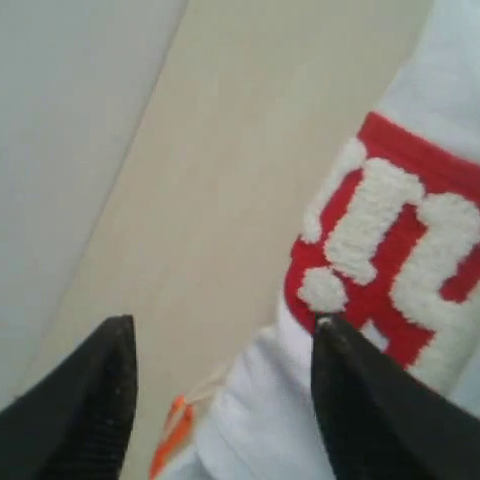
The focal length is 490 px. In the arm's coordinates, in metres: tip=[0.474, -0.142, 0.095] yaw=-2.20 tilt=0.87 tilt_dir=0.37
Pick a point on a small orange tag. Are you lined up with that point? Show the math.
Small orange tag: at (175, 430)
Going straight down, the gripper lands at: (390, 317)
Offset right in the image ~ -0.170 m
Offset up in the image ~ -0.093 m
Image right, in the arm's axes = (cos(yaw), sin(yaw)) = (cos(-2.20), sin(-2.20)) = (-0.589, -0.808)
Image up, in the arm's axes = (-sin(yaw), cos(yaw)) = (0.808, -0.589)
Move = offset right * image right + offset up * image up = -0.170 * (-0.589, -0.808) + (-0.093) * (0.808, -0.589) = (0.025, 0.192) m
Target = tip + move = (0.474, -0.142) + (0.025, 0.192) = (0.499, 0.050) m
Distance to move = sqrt(0.025**2 + 0.192**2) = 0.194 m
Lined up (within 0.02 m)? 0.194 >= 0.02, so no
